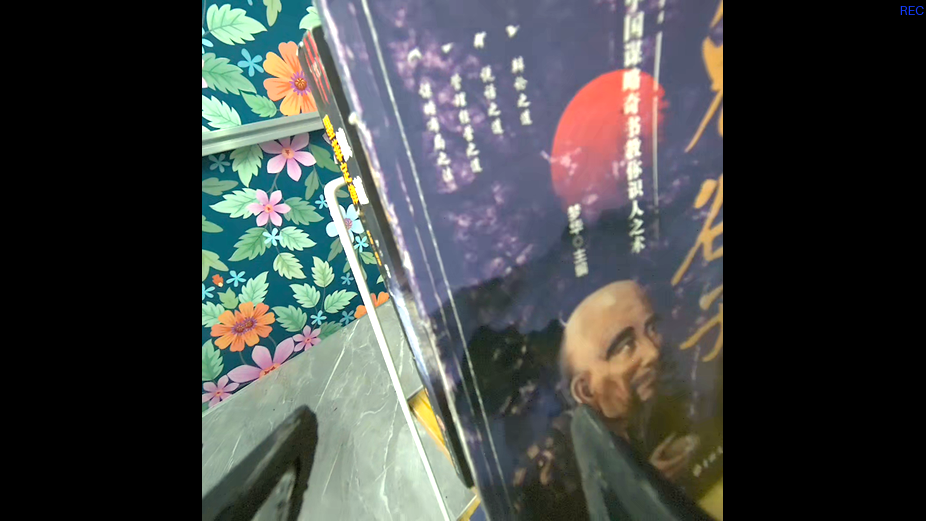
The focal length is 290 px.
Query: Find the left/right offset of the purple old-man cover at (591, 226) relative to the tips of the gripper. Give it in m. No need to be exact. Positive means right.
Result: 0.05
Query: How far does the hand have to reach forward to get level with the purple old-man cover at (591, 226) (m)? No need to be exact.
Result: 0.03
